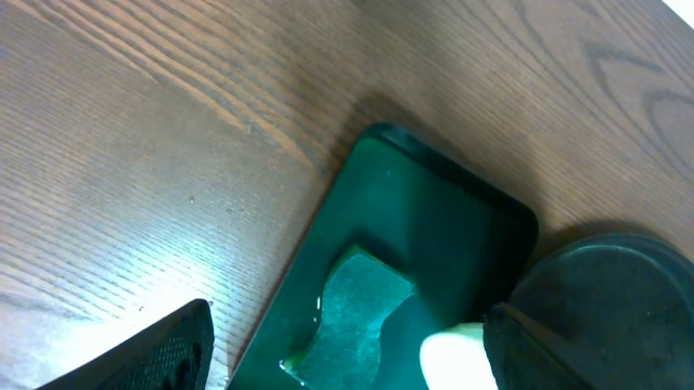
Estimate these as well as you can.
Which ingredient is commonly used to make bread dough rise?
Yeast.
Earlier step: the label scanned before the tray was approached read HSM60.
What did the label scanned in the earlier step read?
The label scanned in the earlier step read HSM60.
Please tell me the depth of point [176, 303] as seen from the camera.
About 11.0 in from the camera.
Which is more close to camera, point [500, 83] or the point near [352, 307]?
The point near [352, 307] is the nearer one.
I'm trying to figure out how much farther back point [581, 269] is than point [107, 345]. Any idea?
Around 3.9 in, I think.
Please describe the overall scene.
A dark green tray with rounded corners rests on a brown surface with visible wood grain, and a lighter green piece lies inside it. A dark, rounded object is beside the tray, and a white item is near the black gripper fingers. Light reflects brightly off part of the wooden surface.
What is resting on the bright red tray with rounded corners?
The tray with rounded corners is dark green, not bright red.
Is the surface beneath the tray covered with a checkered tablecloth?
No, it is bare.
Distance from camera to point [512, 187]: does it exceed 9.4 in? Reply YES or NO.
YES.
